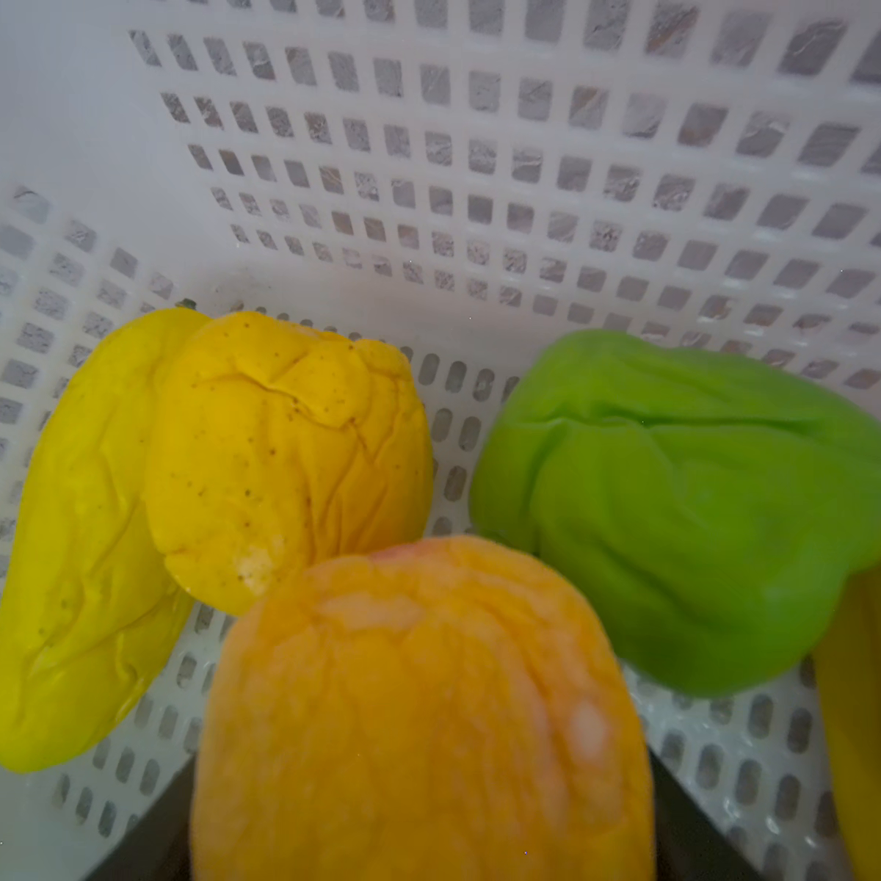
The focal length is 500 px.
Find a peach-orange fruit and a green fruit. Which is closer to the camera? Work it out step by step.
Peach-orange fruit: at (418, 709), depth ≈ 5.7 cm
Green fruit: at (686, 511), depth ≈ 7.9 cm
Comparison: 5.7 < 7.9
Closer: peach-orange fruit
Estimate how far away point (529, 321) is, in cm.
15.2
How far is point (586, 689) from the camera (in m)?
0.06
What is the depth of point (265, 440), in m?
0.10
